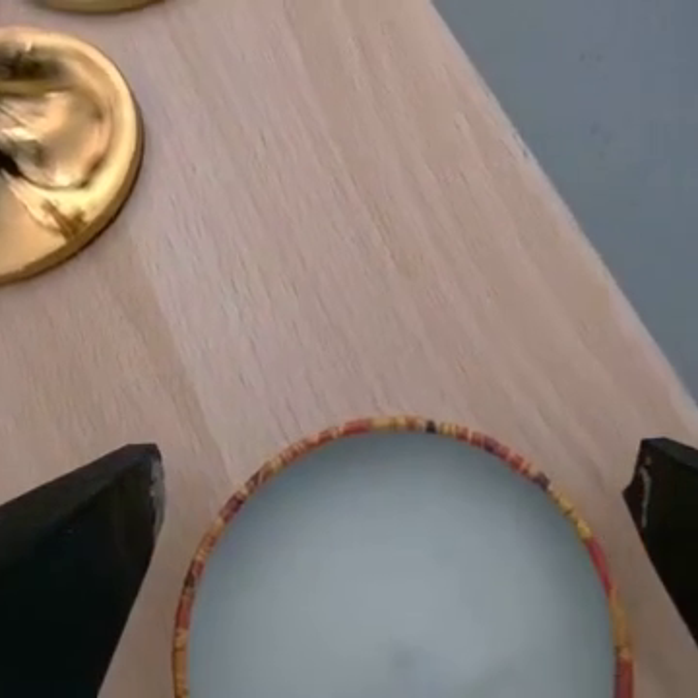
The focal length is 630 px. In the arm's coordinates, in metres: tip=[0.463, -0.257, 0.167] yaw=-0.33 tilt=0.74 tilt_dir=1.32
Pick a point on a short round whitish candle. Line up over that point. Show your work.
Short round whitish candle: at (400, 563)
Spot straight below the gripper: (395, 461)
Gap right in the picture: about 0.000 m
Gap up in the picture: about -0.018 m
Picture right, in the arm's axes = (cos(yaw), sin(yaw)) = (cos(-0.33), sin(-0.33)) = (0.946, -0.324)
Picture up, in the arm's axes = (-sin(yaw), cos(yaw)) = (0.324, 0.946)
Move = gap right * picture right + gap up * picture up = 0.000 * (0.946, -0.324) + (-0.018) * (0.324, 0.946) = (-0.006, -0.017) m
Goal = tip + move = (0.463, -0.257) + (-0.006, -0.017) = (0.457, -0.274) m
Distance to move = sqrt((-0.006)^2 + (-0.017)^2) = 0.018 m
Lined up before moving (within 0.02 m)? 0.018 < 0.02, so yes
